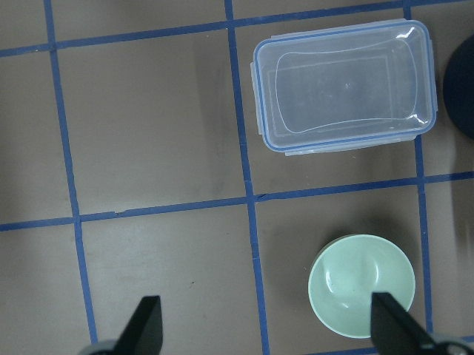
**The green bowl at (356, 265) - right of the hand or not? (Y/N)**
Y

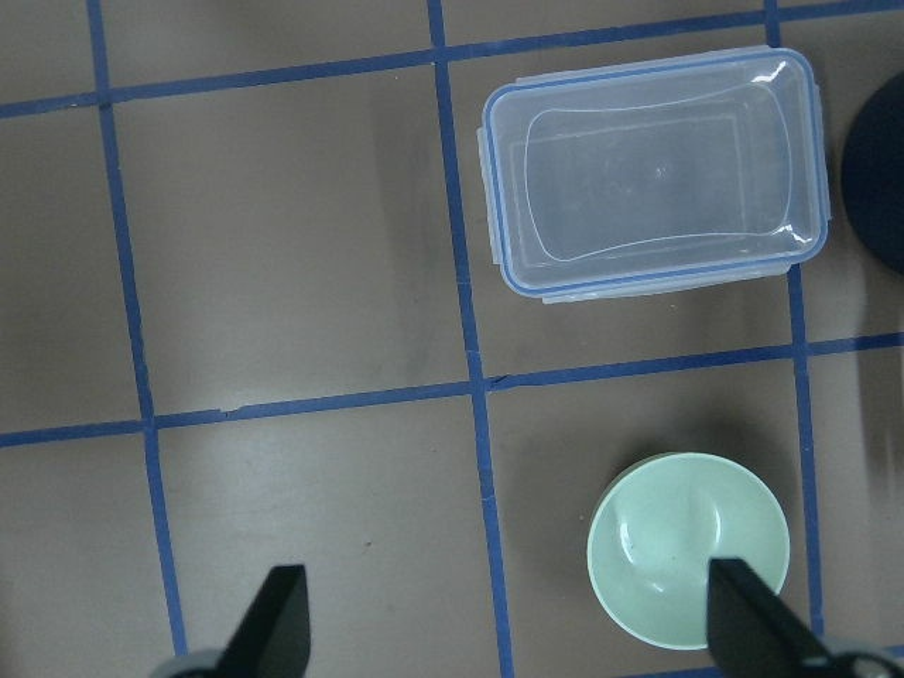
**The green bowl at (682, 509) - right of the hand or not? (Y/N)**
Y

